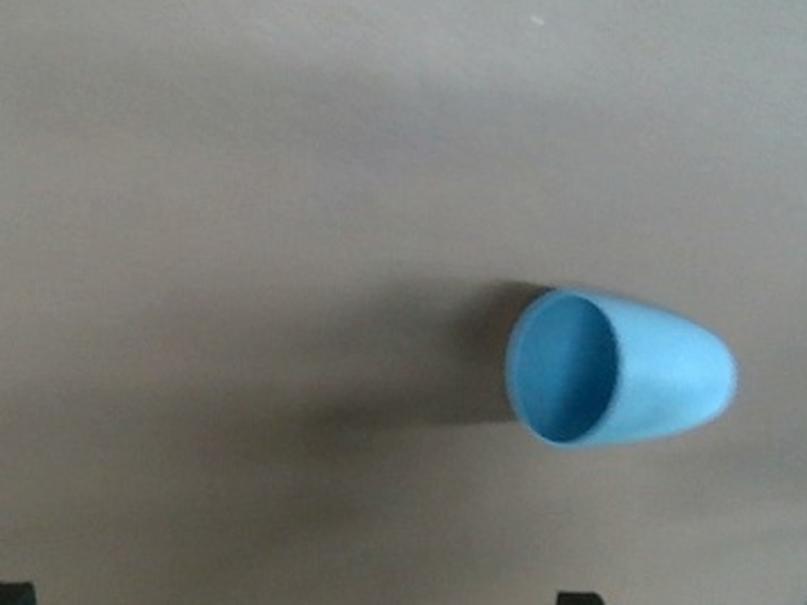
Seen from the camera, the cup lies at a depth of 45.9 cm.
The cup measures 7.1 cm across.
